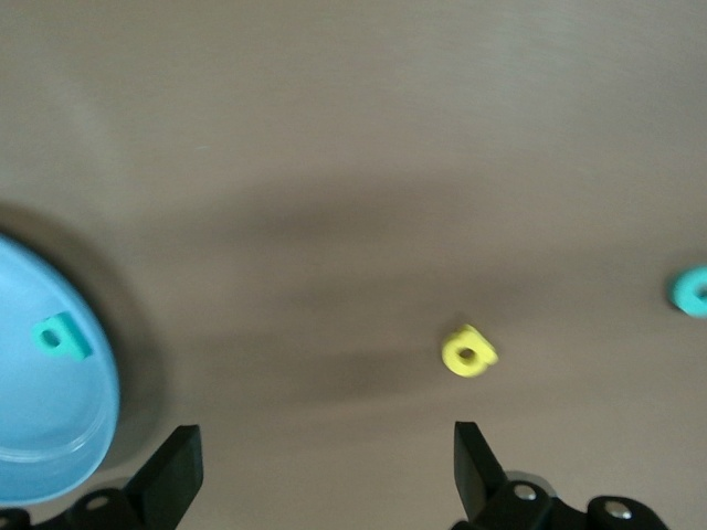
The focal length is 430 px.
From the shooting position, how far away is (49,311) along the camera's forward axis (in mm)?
258

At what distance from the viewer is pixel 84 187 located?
234 millimetres

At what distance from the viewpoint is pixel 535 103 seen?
0.20 metres

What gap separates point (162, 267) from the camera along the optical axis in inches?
9.66

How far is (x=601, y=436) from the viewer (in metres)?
0.25

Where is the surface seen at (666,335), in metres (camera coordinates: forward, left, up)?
(0.228, -0.166, -0.035)

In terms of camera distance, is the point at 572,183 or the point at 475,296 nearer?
the point at 572,183

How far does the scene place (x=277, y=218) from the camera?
0.751 ft

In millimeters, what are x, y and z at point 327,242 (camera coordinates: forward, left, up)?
(231, 16, 15)

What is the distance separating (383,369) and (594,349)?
0.387 ft

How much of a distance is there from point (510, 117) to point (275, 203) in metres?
0.12

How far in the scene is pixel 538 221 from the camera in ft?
0.71

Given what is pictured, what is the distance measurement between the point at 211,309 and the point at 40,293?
0.10 m

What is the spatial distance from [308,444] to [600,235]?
0.21 meters

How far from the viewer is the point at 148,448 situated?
29.1 centimetres

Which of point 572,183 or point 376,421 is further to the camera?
point 376,421

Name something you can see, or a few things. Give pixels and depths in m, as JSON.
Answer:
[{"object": "blue plate", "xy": [44, 443], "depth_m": 0.289}]

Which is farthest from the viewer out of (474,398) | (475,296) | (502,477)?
(474,398)
